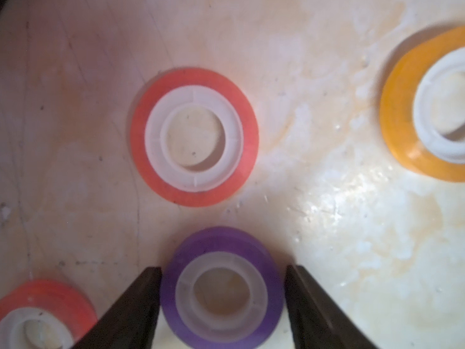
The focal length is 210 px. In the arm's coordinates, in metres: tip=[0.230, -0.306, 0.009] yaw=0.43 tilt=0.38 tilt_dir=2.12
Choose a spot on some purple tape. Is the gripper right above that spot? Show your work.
Purple tape: at (220, 239)
Going straight down, the gripper lands at: (221, 277)
Offset right in the image ~ 0.000 m
Offset up in the image ~ 0.019 m
Image right, in the arm's axes = (cos(yaw), sin(yaw)) = (cos(0.43), sin(0.43)) = (0.909, 0.417)
Image up, in the arm's axes = (-sin(yaw), cos(yaw)) = (-0.417, 0.909)
Move = offset right * image right + offset up * image up = 0.000 * (0.909, 0.417) + 0.019 * (-0.417, 0.909) = (-0.008, 0.017) m
Target = tip + move = (0.230, -0.306) + (-0.008, 0.017) = (0.222, -0.289) m
Distance to move = sqrt((-0.008)**2 + 0.017**2) = 0.019 m
Lined up (within 0.02 m)? 0.019 < 0.02, so yes
